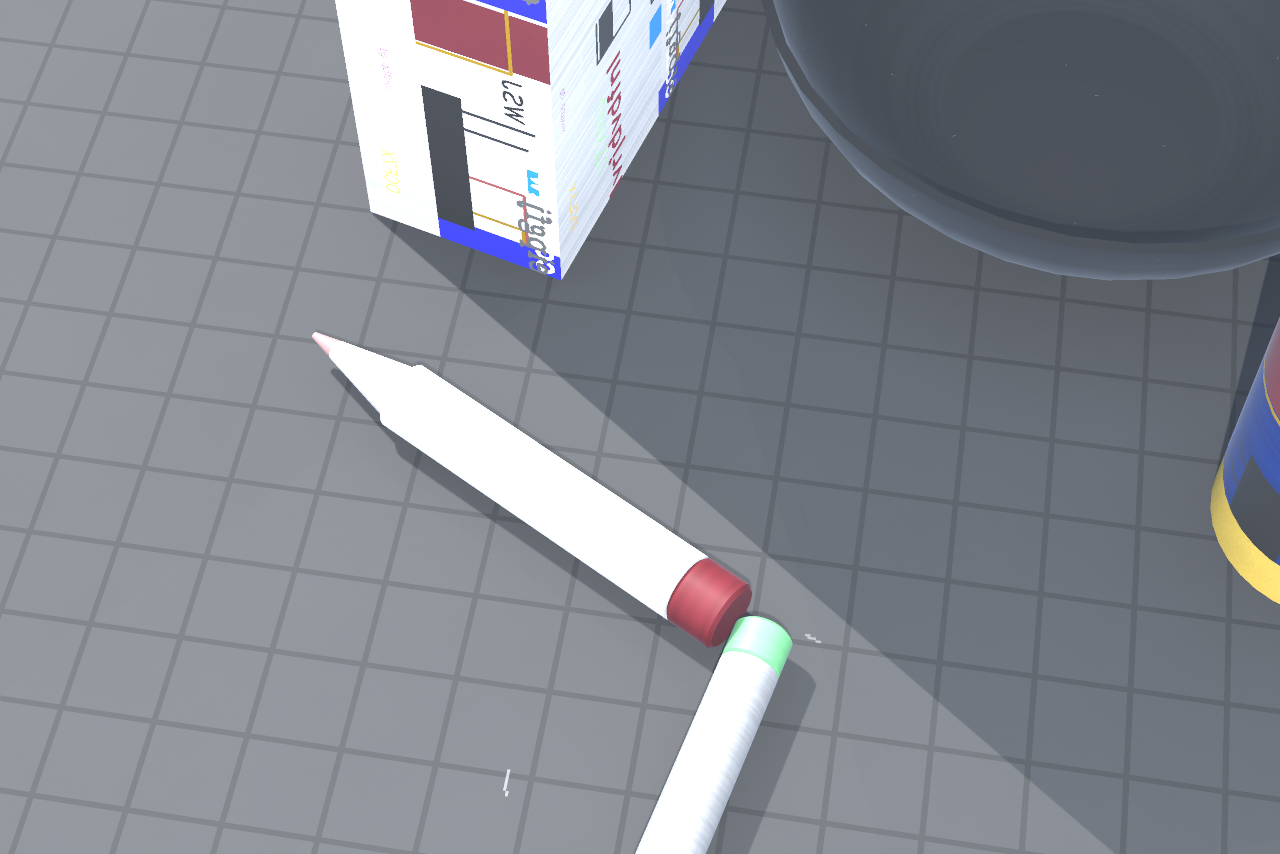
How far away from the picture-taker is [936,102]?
2.070 feet

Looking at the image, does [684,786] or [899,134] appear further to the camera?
[899,134]

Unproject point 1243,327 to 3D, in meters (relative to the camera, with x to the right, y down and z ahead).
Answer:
(0.163, -0.027, 0.592)

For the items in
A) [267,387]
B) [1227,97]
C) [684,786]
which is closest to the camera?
[684,786]

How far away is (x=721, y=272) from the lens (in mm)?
603

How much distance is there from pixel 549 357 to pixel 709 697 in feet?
0.379

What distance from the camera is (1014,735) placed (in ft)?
1.725

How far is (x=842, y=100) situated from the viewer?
60.7 centimetres

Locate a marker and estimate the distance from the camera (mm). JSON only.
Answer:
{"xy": [549, 494], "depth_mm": 543}

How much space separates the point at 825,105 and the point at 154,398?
0.631 feet

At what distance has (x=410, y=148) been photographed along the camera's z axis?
582 mm

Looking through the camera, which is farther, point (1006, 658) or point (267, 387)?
point (267, 387)

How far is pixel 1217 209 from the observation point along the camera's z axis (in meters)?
0.606

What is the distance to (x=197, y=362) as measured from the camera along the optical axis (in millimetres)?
587

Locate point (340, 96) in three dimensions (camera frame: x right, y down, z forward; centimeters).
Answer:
(-8.7, -9.6, 63.9)

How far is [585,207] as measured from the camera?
59.8 centimetres

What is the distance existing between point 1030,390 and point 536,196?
0.460ft

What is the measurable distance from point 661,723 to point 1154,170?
219 millimetres
